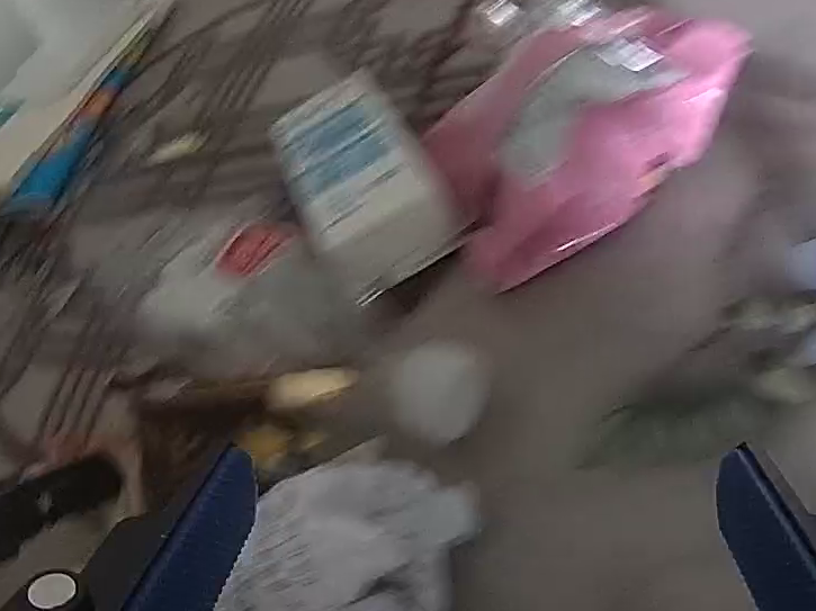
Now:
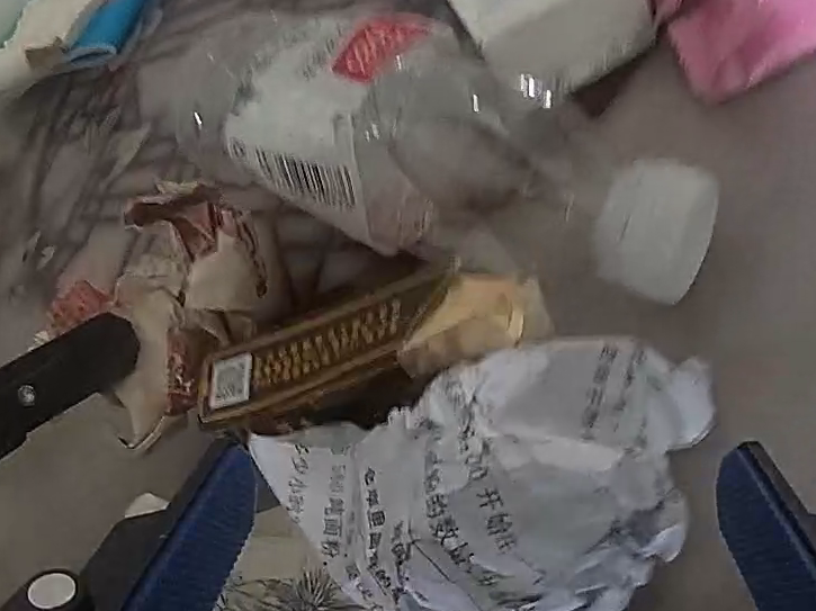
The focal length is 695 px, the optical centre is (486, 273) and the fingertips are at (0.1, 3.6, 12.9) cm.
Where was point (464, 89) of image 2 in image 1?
[309, 288]
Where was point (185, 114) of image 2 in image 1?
[107, 281]
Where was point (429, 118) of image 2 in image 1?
[283, 309]
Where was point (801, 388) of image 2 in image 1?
[542, 503]
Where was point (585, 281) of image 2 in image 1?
[396, 427]
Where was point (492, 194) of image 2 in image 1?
[326, 364]
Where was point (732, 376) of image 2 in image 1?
[493, 494]
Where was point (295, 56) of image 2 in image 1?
[192, 253]
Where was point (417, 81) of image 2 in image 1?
[277, 281]
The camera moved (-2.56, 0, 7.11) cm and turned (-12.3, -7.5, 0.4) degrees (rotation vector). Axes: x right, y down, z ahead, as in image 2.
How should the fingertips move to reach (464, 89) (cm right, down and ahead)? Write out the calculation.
Match in image 1: (309, 288)
Lens distortion: too large to triangulate
Depth by eye ≈ 17.2 cm
Right of the camera ≈ -0.6 cm
Down from the camera ≈ -4.7 cm
Offset = (right, down, depth) - fingertips = (-0.6, -4.7, 17.2) - (0.1, 3.6, 12.9) = (-0.7, -8.3, 4.3) cm
Is that point where the fingertips would close? no
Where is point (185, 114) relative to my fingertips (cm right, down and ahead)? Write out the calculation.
Match in image 1: (107, 281)
Lens distortion: too large to triangulate
Depth by eye ≈ 20.3 cm
Right of the camera ≈ -9.6 cm
Down from the camera ≈ -5.1 cm
Offset = (right, down, depth) - fingertips = (-9.6, -5.1, 20.3) - (0.1, 3.6, 12.9) = (-9.7, -8.7, 7.4) cm
Is that point where the fingertips would close? no
